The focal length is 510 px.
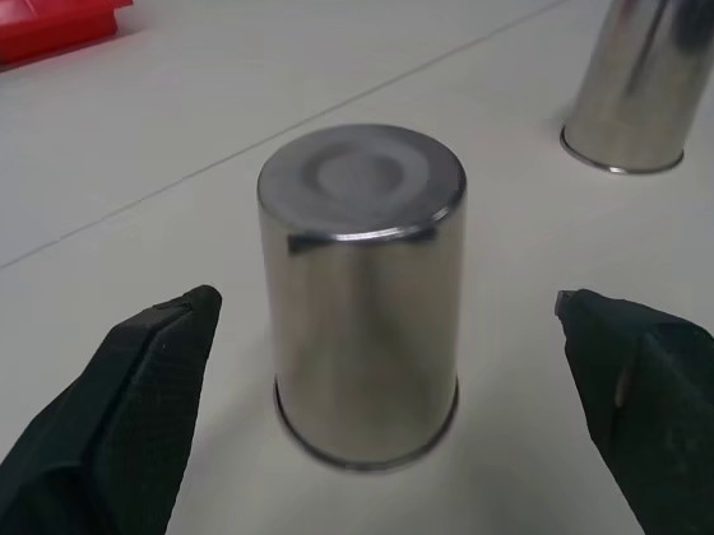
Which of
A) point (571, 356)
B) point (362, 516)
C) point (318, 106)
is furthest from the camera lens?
point (318, 106)

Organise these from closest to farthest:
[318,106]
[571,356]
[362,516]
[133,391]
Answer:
1. [133,391]
2. [571,356]
3. [362,516]
4. [318,106]

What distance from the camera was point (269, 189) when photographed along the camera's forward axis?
0.352 ft

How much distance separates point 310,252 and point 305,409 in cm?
5.2

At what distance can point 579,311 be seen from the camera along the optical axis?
3.57 inches

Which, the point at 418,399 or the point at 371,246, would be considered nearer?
the point at 371,246

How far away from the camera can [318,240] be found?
9.7cm

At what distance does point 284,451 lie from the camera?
143 mm

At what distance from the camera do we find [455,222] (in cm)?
10.6

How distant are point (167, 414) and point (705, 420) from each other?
2.85 inches

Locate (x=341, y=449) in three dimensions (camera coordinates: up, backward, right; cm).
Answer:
(-5.0, -13.8, -0.4)

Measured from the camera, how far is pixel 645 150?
0.241 m

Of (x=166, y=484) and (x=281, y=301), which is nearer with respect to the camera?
(x=166, y=484)

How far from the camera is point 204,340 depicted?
9.5cm

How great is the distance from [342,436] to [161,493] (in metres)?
0.067

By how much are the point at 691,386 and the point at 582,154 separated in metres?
0.219

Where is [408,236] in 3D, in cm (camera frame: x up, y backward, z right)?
(0.6, -9.8, 1.0)

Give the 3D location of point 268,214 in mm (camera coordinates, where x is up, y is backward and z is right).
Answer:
(11, -103, -18)

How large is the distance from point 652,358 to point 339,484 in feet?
0.307

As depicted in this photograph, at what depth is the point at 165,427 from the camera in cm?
7.4

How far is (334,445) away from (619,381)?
8.2 centimetres

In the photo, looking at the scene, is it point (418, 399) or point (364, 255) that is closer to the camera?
point (364, 255)

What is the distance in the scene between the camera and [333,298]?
0.105m
